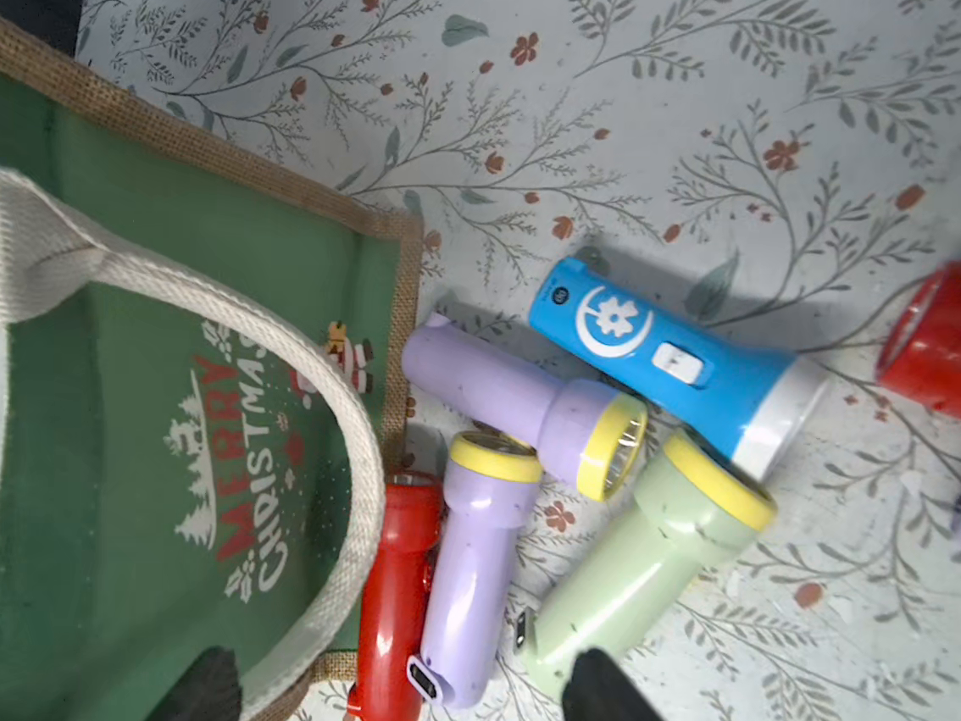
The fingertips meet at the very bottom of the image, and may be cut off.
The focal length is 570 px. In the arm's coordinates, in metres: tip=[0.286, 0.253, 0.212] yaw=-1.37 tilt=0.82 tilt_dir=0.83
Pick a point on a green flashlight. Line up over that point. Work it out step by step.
Green flashlight: pixel (642, 562)
Spot straight below the gripper: (625, 557)
Offset right in the image: about 0.007 m
Offset up in the image: about -0.001 m
Image right, in the arm's axes = (cos(yaw), sin(yaw)) = (cos(-1.37), sin(-1.37)) = (0.199, -0.980)
Image up, in the arm's axes = (-sin(yaw), cos(yaw)) = (0.980, 0.199)
Move = offset right * image right + offset up * image up = 0.007 * (0.199, -0.980) + (-0.001) * (0.980, 0.199) = (0.000, -0.007) m
Goal = tip + move = (0.286, 0.253) + (0.000, -0.007) = (0.286, 0.246) m
Length of the move = sqrt(0.000^2 + (-0.007)^2) = 0.007 m
Already lined up (within 0.02 m)? 0.007 < 0.02, so yes
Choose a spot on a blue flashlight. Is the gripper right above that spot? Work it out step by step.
Blue flashlight: pixel (668, 361)
Spot straight below the gripper: (625, 557)
Offset right in the image: about 0.022 m
Offset up in the image: about 0.072 m
Image right, in the arm's axes = (cos(yaw), sin(yaw)) = (cos(-1.37), sin(-1.37)) = (0.199, -0.980)
Image up, in the arm's axes = (-sin(yaw), cos(yaw)) = (0.980, 0.199)
Move = offset right * image right + offset up * image up = 0.022 * (0.199, -0.980) + 0.072 * (0.980, 0.199) = (0.075, -0.007) m
Goal = tip + move = (0.286, 0.253) + (0.075, -0.007) = (0.361, 0.246) m
Length of the move = sqrt(0.075^2 + (-0.007)^2) = 0.075 m
Lined up (within 0.02 m)? 0.075 >= 0.02, so no
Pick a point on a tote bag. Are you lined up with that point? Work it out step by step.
Tote bag: pixel (148, 431)
Spot straight below the gripper: (625, 557)
Offset right in the image: about -0.114 m
Offset up in the image: about 0.043 m
Image right, in the arm's axes = (cos(yaw), sin(yaw)) = (cos(-1.37), sin(-1.37)) = (0.199, -0.980)
Image up, in the arm's axes = (-sin(yaw), cos(yaw)) = (0.980, 0.199)
Move = offset right * image right + offset up * image up = -0.114 * (0.199, -0.980) + 0.043 * (0.980, 0.199) = (0.019, 0.120) m
Goal = tip + move = (0.286, 0.253) + (0.019, 0.120) = (0.305, 0.373) m
Length of the move = sqrt(0.019^2 + 0.120^2) = 0.121 m
Lined up (within 0.02 m)? 0.121 >= 0.02, so no
